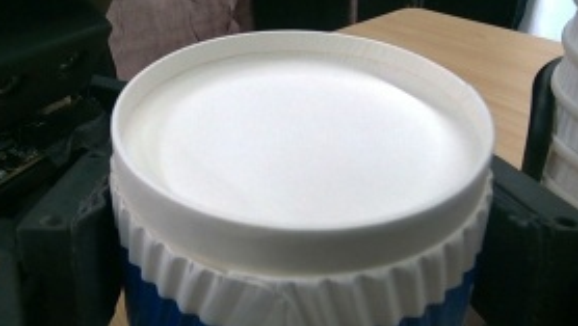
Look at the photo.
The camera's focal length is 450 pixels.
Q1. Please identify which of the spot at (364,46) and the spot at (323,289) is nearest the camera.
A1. the spot at (323,289)

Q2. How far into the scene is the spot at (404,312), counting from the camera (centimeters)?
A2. 6.5 cm

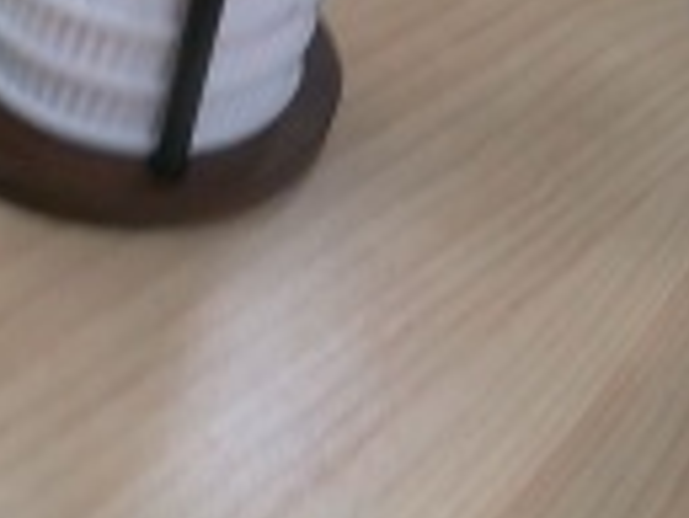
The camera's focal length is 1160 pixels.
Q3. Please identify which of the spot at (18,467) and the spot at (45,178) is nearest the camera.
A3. the spot at (18,467)

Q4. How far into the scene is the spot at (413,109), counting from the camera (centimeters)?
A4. 29.1 cm

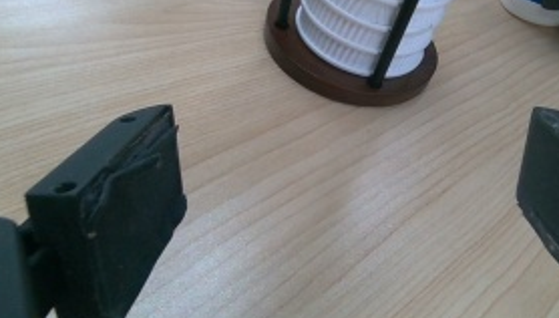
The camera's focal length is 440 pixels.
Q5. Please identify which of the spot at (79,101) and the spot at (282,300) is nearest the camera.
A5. the spot at (282,300)

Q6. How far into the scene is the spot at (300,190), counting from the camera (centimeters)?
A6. 19.2 cm

